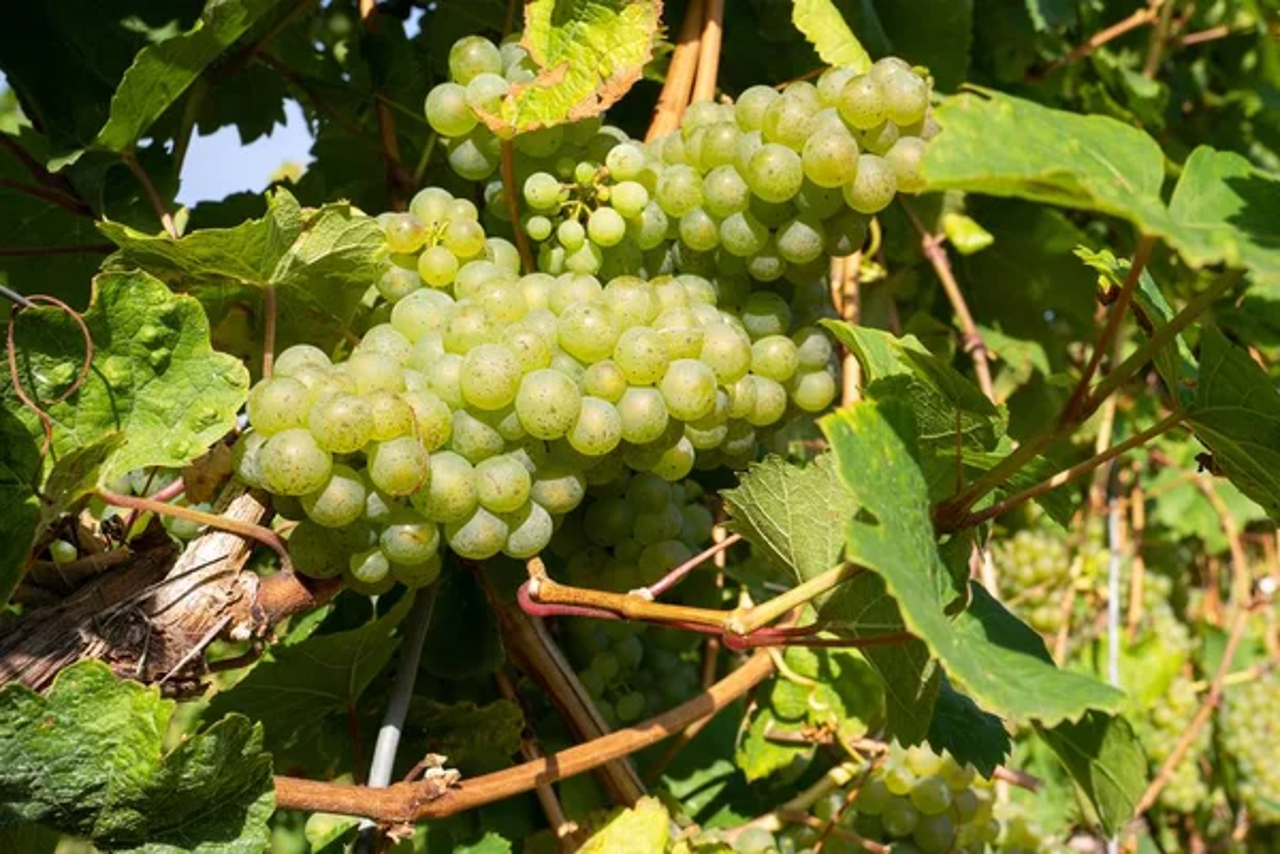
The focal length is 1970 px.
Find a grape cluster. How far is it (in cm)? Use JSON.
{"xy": [515, 413], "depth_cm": 48.9}
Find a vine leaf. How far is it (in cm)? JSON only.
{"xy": [933, 590], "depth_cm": 43.5}
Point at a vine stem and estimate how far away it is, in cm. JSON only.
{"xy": [523, 773], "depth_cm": 53.5}
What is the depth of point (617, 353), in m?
0.50
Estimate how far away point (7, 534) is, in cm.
46.6
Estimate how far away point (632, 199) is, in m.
0.54
